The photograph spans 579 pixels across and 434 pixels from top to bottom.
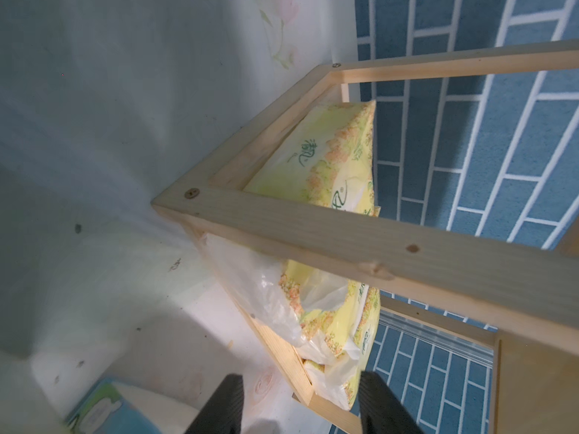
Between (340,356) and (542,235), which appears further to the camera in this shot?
(542,235)

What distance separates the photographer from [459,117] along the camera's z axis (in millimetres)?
292

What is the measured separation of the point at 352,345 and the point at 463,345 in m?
0.590

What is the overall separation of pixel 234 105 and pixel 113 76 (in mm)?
63

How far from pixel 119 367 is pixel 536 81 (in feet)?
1.286

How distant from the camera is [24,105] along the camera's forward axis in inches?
3.37

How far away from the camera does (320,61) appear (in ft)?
0.732

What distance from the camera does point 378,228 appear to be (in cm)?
7.7

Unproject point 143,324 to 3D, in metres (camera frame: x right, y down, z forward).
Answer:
(-0.073, 0.051, 0.127)

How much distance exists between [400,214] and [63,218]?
16.98 inches

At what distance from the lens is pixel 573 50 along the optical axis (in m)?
0.126

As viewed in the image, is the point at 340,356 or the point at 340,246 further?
the point at 340,356

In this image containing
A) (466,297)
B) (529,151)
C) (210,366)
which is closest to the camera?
(466,297)

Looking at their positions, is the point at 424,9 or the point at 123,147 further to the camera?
the point at 424,9

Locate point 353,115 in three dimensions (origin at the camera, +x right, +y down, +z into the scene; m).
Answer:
(0.038, -0.056, 0.151)

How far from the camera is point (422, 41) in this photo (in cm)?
26.7

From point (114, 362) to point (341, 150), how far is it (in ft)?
0.488

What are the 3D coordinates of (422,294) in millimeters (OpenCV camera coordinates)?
(35, 19, 63)

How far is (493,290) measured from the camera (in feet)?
0.180

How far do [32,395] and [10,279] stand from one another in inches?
1.72

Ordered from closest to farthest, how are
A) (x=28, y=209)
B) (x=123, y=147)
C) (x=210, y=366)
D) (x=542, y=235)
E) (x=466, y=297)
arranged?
(x=466, y=297) → (x=28, y=209) → (x=123, y=147) → (x=210, y=366) → (x=542, y=235)

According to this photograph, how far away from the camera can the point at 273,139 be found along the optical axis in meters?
0.159

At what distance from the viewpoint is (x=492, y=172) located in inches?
12.18
